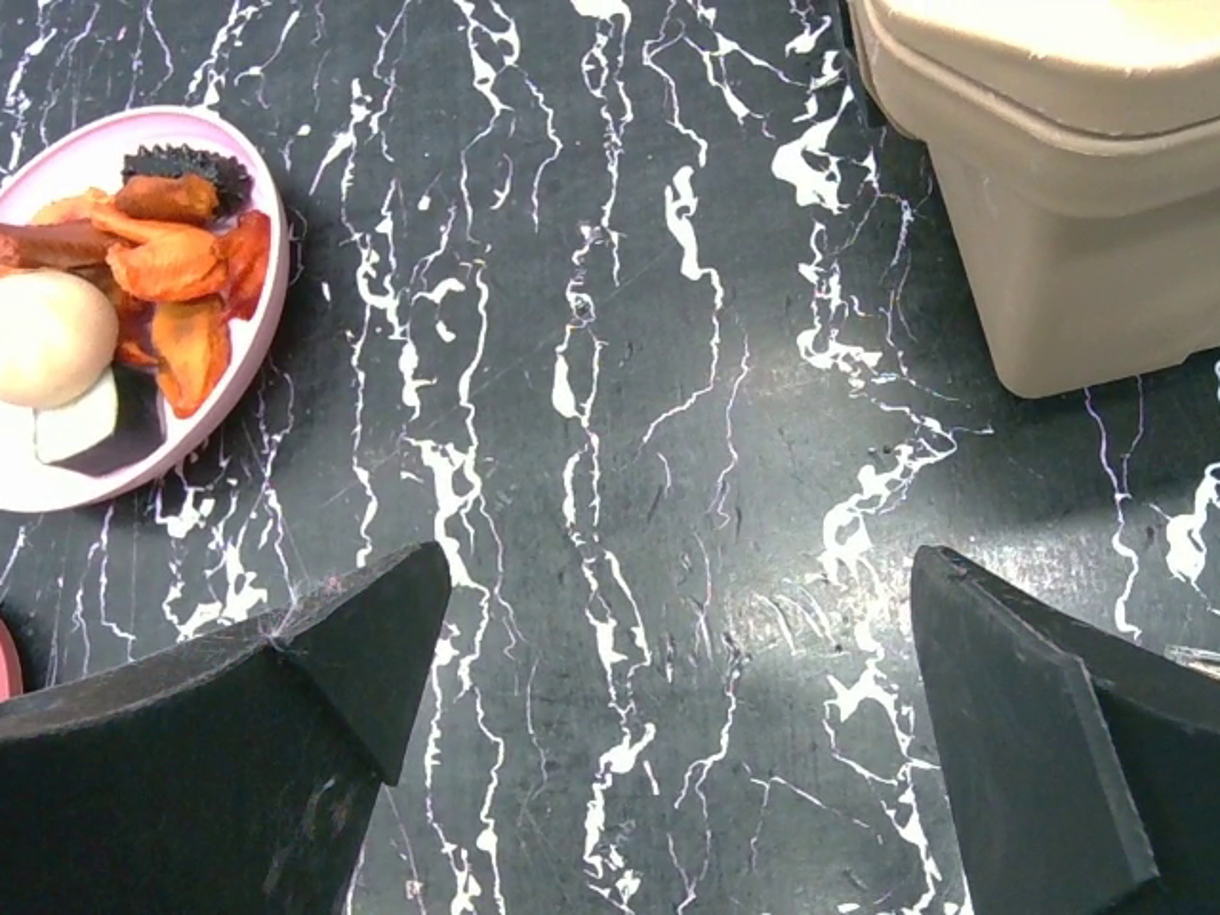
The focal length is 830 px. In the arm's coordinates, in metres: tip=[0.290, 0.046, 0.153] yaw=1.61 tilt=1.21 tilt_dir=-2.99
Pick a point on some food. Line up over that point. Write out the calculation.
Food: pixel (42, 319)
Where the gripper would land: (800, 643)
Offset right in the picture ≈ -0.289 m
Offset up in the picture ≈ 0.130 m
Picture right, in the arm's axes = (cos(yaw), sin(yaw)) = (cos(1.61), sin(1.61)) = (-0.039, 0.999)
Picture up, in the arm's axes = (-sin(yaw), cos(yaw)) = (-0.999, -0.039)
Move = offset right × picture right + offset up × picture up = -0.289 × (-0.039, 0.999) + 0.130 × (-0.999, -0.039) = (-0.119, -0.294) m
Target = tip + move = (0.290, 0.046) + (-0.119, -0.294) = (0.171, -0.248) m
Length of the move = √((-0.119)² + (-0.294)²) = 0.317 m
Lined up to begin with (within 0.02 m)? 0.317 ≥ 0.02, so no
